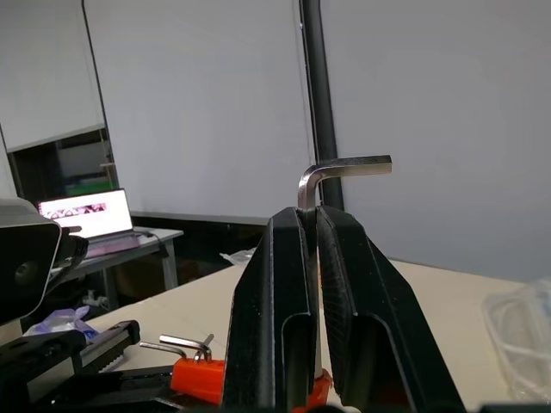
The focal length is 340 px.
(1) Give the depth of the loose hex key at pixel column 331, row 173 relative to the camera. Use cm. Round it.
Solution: 10 centimetres
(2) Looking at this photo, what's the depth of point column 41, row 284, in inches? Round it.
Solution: 5 inches
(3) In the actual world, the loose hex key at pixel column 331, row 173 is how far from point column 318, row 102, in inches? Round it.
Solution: 34 inches
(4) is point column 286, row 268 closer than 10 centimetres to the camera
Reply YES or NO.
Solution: YES
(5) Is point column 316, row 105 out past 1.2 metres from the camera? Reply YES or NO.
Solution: NO
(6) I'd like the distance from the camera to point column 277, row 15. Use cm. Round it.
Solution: 93 centimetres
